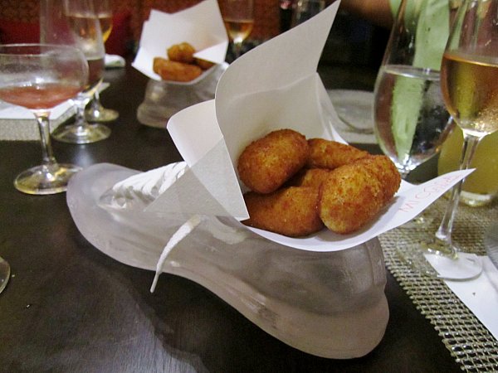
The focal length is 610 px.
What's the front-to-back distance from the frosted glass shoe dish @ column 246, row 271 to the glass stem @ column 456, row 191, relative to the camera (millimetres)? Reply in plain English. The camera's distance to the glass stem @ column 456, row 191 is greater than its distance to the frosted glass shoe dish @ column 246, row 271 by 67 mm.
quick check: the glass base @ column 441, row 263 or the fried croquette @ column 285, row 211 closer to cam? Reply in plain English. In this photo, of the glass base @ column 441, row 263 and the fried croquette @ column 285, row 211, the one closer to the camera is the fried croquette.
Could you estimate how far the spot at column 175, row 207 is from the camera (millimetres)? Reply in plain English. The estimated depth of the spot at column 175, row 207 from the camera is 353 mm.
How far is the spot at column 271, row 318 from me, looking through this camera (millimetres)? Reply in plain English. The range from the camera to the spot at column 271, row 318 is 365 mm.
